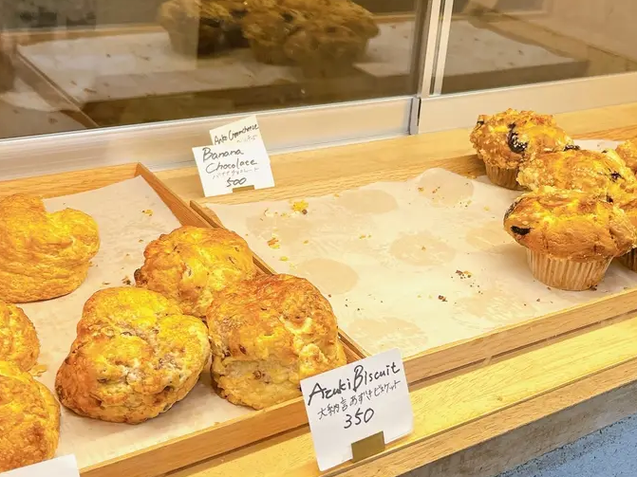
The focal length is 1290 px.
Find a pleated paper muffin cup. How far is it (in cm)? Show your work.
Pixel: (566, 270)
Endpoints: (527, 265), (605, 274)
Size in pixels = √((605 − 527)² + (274 − 265)²) = 79 px
True size ≈ 5.4 cm
Distance = focal length × true size ÷ size in pixels = 1290 × 5.4 ÷ 79 = 88.2 cm
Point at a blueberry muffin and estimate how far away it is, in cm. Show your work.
Pixel: (570, 235)
Endpoints: (503, 221), (632, 247)
Size in pixels = √((632 − 503)² + (247 − 221)²) = 132 px
True size ≈ 9.0 cm
Distance = focal length × true size ÷ size in pixels = 1290 × 9.0 ÷ 132 = 88.0 cm
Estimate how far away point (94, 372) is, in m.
0.69
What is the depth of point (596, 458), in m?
0.83
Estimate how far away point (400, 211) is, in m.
0.97
